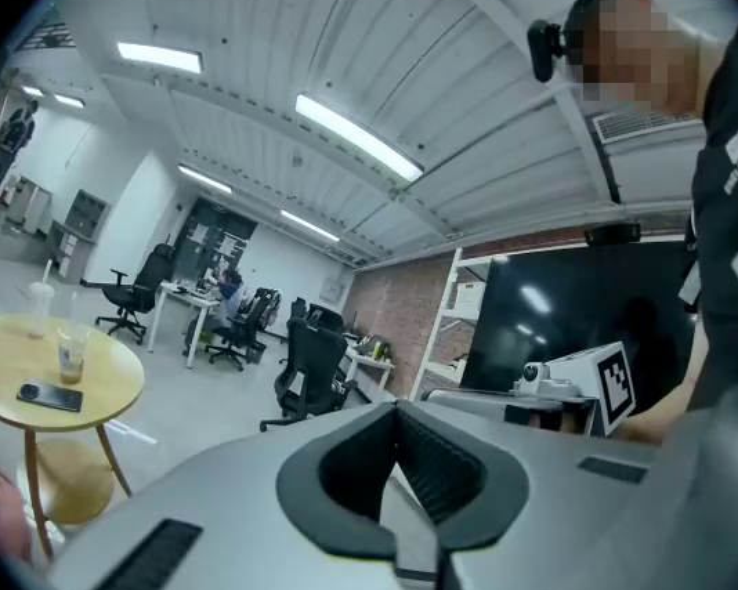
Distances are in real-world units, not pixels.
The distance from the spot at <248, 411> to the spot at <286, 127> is 289 centimeters.
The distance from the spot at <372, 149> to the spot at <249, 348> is 302 centimeters.
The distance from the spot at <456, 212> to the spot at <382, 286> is 219 centimeters.
